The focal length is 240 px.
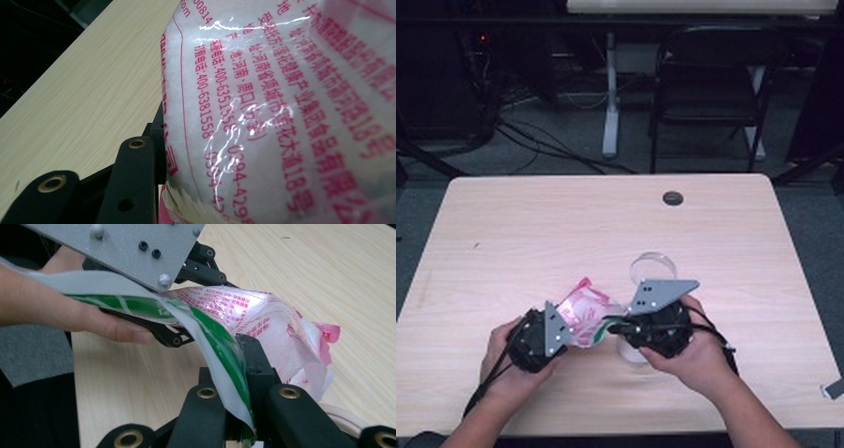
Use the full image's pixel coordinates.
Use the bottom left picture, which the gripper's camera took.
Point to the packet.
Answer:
(256, 324)

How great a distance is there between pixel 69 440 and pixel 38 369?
909 mm

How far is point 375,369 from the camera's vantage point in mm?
258

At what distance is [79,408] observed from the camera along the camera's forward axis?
24.9cm

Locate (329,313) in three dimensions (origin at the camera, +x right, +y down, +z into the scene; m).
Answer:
(0.175, -0.030, 0.315)

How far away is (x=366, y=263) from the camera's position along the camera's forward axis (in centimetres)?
38.1

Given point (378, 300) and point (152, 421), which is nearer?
point (152, 421)

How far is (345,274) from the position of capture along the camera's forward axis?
366mm

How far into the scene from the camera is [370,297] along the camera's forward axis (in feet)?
1.085

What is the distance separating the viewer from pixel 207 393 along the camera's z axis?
77mm

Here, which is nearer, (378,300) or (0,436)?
(0,436)

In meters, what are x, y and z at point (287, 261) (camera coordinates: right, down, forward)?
(0.147, -0.121, 0.392)

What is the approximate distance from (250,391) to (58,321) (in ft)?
0.623

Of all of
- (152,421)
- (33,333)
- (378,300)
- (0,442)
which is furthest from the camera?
(33,333)

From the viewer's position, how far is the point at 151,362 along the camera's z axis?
0.280m

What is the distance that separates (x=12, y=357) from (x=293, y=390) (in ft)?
4.319

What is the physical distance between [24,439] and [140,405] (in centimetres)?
16.6

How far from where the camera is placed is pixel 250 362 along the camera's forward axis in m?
0.086
